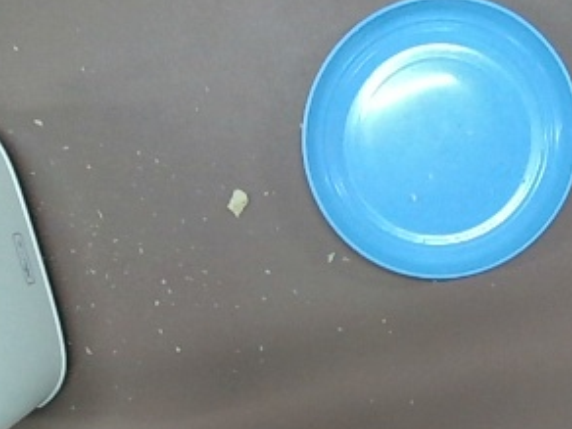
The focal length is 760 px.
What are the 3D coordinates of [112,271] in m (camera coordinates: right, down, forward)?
(-0.132, 0.045, 0.592)

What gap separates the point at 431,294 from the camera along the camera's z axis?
57.6cm

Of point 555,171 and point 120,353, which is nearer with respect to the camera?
point 555,171

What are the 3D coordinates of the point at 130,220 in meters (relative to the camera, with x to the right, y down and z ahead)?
(-0.117, 0.006, 0.587)

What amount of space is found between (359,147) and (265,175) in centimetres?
7.3

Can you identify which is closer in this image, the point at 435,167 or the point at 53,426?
the point at 435,167

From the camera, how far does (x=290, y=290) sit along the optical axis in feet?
1.913

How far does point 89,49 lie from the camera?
580mm

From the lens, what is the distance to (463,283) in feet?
1.881

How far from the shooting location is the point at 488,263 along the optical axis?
0.553 m

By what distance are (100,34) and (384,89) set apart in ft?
0.690

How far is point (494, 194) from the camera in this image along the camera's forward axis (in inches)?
21.93

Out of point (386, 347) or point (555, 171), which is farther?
point (386, 347)

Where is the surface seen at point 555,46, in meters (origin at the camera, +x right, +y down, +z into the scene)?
(0.197, -0.122, 0.556)

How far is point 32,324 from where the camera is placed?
0.539 meters

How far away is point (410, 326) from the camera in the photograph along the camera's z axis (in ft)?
1.899

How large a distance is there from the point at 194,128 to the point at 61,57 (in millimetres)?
109

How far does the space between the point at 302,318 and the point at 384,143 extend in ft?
0.480

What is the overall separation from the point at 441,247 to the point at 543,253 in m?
0.081

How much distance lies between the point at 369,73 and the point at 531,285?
0.660ft

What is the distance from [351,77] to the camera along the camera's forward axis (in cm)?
55.4
